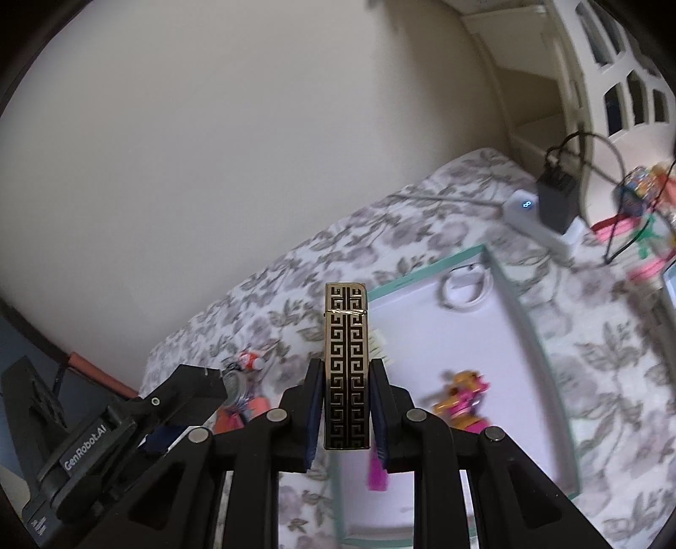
Operator: Find the distance between pixel (423, 223) and the camera. (in cm)
Robot: about 38.6 centimeters
Operator: How far does the camera sit from pixel (487, 240) in cm?
Robot: about 30.6 centimeters
Operator: whether pixel (302, 152) is farther from the viewer than pixel (480, 228)
Answer yes or no.
Robot: yes
Operator: Depth estimate for pixel (510, 112), please. (in cm)
Robot: about 34.3 centimeters
Operator: Tell me how far into the scene pixel (472, 294) sits, measured from the camera. (in cm)
Robot: about 28.0 centimeters
Operator: What's the distance to pixel (229, 411) from the camera position in cm?
Robot: about 36.8 centimeters
